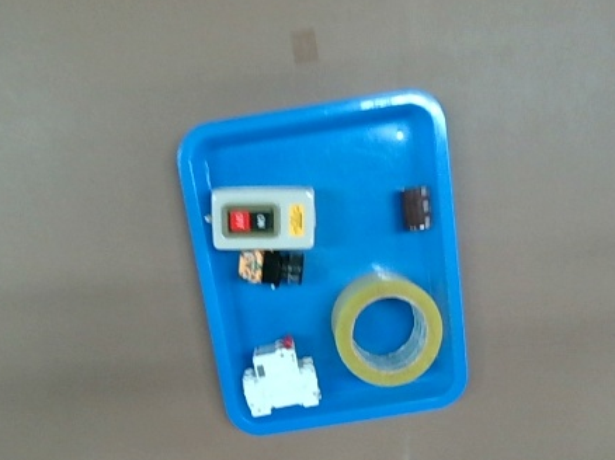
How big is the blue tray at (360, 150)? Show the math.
Physical size ≈ 32.9 cm
Edge pixels: (306, 106), (352, 421)
Apparent size = √((352 − 306)² + (421 − 106)²) = 318 px
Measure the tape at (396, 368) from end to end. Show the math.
Physical size ≈ 11.9 cm
Edge pixels: (345, 288), (427, 369)
Apparent size = √((427 − 345)² + (369 − 288)²) = 115 px
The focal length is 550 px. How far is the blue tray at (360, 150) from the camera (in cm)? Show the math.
Depth = focal length × physical size ÷ apparent size = 550 × 32.9 ÷ 318 = 56.9 cm
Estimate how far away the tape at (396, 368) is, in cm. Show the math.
Depth = focal length × physical size ÷ apparent size = 550 × 11.9 ÷ 115 = 56.9 cm
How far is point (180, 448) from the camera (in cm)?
63.4
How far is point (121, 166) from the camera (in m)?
0.555
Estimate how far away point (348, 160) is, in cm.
55.6
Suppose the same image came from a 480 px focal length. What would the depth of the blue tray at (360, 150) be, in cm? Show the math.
Depth = focal length × physical size ÷ apparent size = 480 × 32.9 ÷ 318 = 49.7 cm
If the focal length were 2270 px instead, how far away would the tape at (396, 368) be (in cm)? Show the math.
Depth = focal length × physical size ÷ apparent size = 2270 × 11.9 ÷ 115 = 234.9 cm
